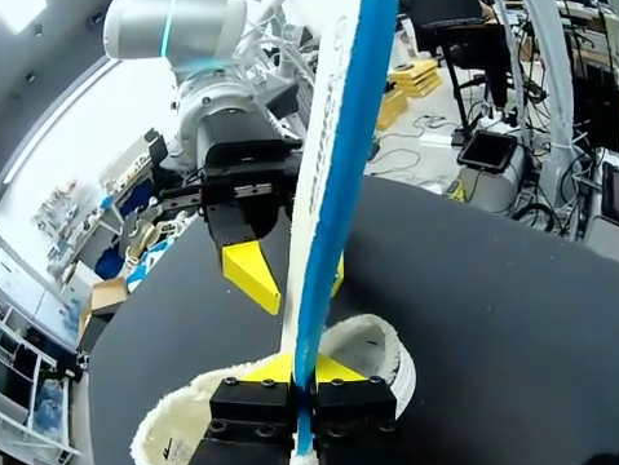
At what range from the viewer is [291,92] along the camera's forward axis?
125.9 cm

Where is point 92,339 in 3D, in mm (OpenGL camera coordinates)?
(-1045, -486, -928)

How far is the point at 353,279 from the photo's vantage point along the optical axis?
0.878 feet

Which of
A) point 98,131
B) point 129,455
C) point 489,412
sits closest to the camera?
point 489,412

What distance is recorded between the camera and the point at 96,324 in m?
0.942

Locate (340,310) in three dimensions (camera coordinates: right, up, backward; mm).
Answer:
(30, -74, -250)

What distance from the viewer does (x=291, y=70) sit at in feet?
5.318

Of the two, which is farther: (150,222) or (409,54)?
(409,54)

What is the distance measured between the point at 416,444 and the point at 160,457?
164 millimetres

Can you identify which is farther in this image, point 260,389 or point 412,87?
point 412,87

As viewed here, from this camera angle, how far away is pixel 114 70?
2.960 meters

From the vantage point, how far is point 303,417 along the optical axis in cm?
9.1

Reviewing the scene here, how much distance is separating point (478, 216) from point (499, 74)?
1.759m

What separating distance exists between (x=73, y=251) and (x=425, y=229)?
4.655 meters

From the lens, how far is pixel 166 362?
0.319 m

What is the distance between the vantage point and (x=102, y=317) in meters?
0.969

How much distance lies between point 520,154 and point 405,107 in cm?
152.7

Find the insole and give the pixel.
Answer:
(334, 146)
